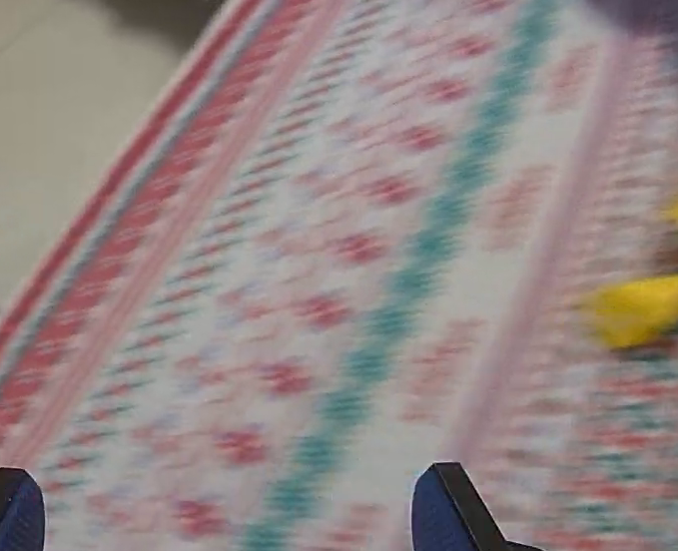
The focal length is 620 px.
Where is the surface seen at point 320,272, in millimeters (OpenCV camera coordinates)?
(-7, -1, 271)

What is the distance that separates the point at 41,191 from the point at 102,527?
2.116 feet

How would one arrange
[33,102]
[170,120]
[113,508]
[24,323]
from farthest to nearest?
[33,102]
[170,120]
[24,323]
[113,508]

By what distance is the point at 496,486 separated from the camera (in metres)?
0.22

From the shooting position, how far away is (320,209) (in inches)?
11.29

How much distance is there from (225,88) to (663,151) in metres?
0.20

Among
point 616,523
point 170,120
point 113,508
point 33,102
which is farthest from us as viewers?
point 33,102

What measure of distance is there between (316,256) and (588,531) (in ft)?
0.47

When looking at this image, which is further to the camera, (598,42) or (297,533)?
(598,42)

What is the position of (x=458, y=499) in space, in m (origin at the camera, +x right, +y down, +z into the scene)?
(0.018, 0.032, 0.100)

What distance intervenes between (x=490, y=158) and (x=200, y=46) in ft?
0.57

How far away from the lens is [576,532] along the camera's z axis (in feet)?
0.67

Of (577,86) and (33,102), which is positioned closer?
(577,86)

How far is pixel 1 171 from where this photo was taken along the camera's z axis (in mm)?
824

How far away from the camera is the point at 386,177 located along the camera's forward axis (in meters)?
0.29

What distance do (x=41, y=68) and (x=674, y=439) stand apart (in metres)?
0.95

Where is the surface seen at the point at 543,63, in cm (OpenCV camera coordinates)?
(9.4, -9.4, 30.2)

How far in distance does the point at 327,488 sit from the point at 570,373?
3.53 inches

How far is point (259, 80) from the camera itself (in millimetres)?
333

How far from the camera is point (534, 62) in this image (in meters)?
0.30

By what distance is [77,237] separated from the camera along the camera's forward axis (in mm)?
307

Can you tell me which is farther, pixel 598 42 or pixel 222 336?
pixel 598 42

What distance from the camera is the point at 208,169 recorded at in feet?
1.02
